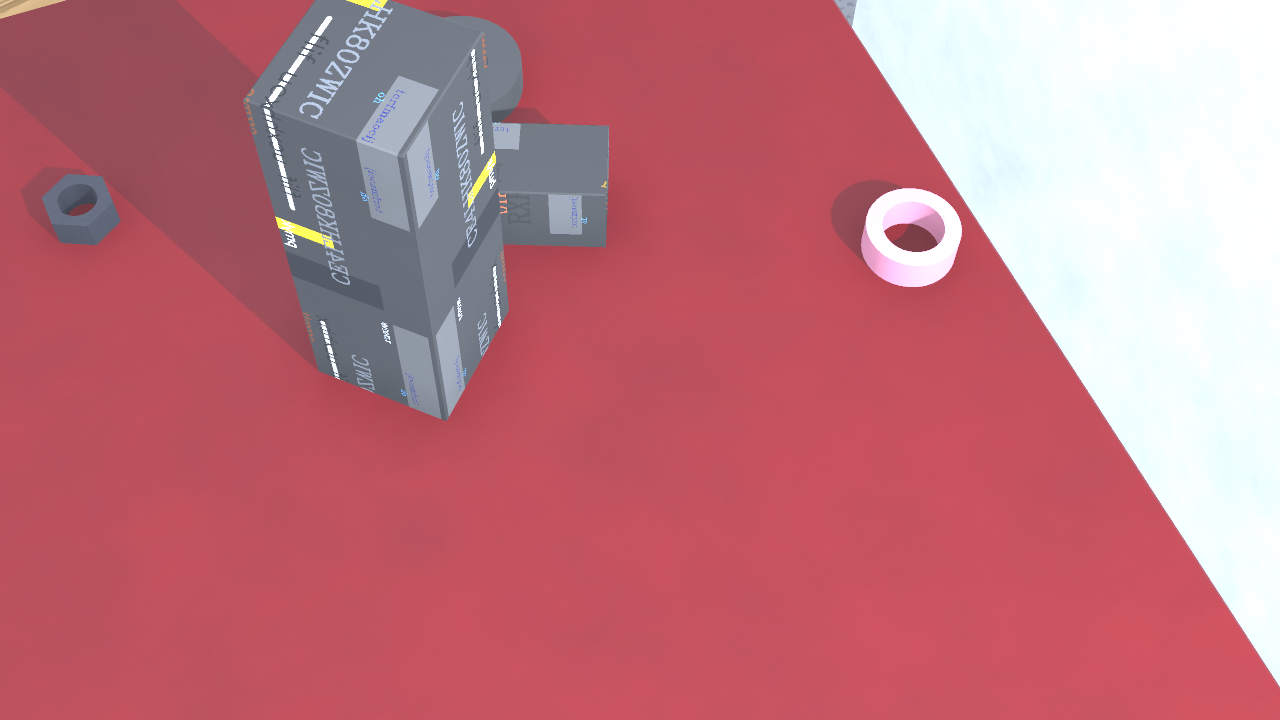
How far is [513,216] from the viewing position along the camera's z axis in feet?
2.797

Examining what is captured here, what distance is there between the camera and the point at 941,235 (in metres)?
0.871

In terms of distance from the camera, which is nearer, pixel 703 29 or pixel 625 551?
pixel 625 551

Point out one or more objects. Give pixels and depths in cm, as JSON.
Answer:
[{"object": "box", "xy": [552, 183], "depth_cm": 83.9}]

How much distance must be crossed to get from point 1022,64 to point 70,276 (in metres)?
0.592

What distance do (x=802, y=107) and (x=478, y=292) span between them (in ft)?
0.780

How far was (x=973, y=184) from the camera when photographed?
3.914 feet

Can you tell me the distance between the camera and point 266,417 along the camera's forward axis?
2.685 ft

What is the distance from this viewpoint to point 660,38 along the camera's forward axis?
0.951m

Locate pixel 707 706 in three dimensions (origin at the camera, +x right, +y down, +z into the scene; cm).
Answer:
(3.0, 15.4, 74.6)

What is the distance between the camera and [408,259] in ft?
2.313

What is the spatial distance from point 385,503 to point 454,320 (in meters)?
0.095

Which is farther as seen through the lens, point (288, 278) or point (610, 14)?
point (610, 14)

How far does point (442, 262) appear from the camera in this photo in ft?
2.393

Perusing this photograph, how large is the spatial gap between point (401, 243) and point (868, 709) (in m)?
0.290

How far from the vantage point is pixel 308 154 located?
669 millimetres

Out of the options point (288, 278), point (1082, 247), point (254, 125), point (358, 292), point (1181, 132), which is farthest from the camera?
point (1082, 247)

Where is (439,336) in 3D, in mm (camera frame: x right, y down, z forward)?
(-91, -11, 762)
